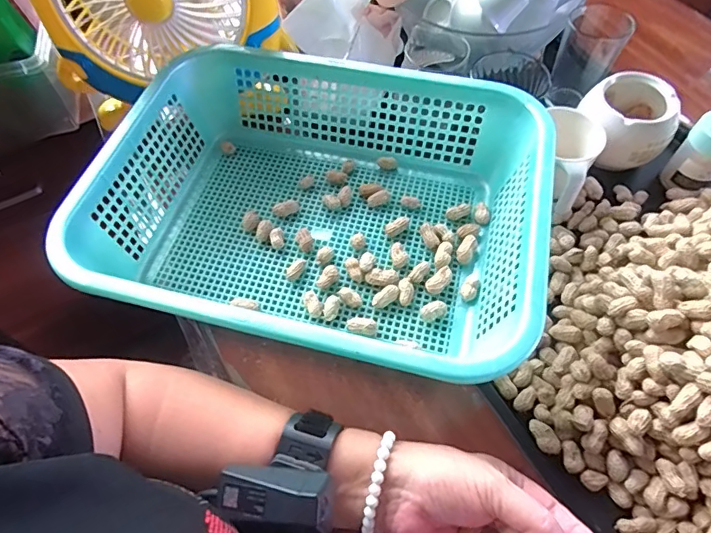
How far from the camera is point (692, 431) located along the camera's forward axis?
344 mm

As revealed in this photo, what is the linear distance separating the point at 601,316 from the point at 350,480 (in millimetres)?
261

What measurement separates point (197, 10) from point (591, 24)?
433mm

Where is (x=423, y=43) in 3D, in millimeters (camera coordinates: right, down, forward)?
(77, -257, 547)

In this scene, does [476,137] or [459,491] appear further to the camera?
[476,137]

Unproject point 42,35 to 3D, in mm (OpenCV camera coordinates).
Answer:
(-392, -288, 573)

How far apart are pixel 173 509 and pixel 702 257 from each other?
1.470 feet

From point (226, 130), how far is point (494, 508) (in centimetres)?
46.8

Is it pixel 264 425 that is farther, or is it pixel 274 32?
pixel 274 32

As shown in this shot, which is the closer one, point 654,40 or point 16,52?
point 16,52

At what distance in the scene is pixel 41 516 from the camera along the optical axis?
175 mm

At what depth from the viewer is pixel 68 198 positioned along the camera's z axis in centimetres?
38.5

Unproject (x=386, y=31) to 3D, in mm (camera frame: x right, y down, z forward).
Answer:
(36, -282, 569)

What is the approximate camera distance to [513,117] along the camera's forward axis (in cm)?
46.0

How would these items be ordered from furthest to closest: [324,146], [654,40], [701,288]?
1. [654,40]
2. [324,146]
3. [701,288]

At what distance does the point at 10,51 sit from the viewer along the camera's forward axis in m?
0.541

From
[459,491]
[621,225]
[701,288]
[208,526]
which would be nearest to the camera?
[208,526]

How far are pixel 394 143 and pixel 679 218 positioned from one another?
0.295 m

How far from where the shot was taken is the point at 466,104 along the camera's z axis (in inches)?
18.62

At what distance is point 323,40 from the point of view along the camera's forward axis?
552mm

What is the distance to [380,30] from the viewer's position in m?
0.564

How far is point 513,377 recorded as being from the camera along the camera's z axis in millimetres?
416

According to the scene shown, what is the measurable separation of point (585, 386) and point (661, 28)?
567 mm
